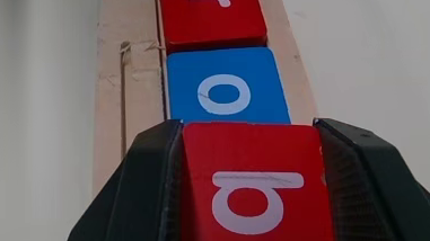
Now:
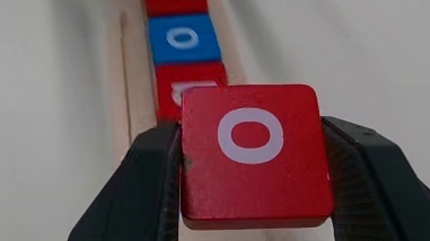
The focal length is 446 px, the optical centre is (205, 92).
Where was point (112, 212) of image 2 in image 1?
on the gripper
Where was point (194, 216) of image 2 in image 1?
on the gripper
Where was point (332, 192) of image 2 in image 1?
on the gripper
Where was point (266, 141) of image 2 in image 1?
moved
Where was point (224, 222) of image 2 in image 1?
on the gripper
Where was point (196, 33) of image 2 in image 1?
moved
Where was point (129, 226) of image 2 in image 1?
on the gripper
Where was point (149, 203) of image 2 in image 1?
on the gripper
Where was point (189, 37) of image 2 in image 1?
moved
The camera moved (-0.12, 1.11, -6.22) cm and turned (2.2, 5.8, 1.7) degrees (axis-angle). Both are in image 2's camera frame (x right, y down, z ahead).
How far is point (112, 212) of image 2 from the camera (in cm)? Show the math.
In image 1: it moves with the camera, so can't triangulate
Estimated depth ≈ 6.7 cm
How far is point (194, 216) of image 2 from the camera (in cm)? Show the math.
In image 1: it moves with the camera, so can't triangulate
Estimated depth ≈ 8.5 cm
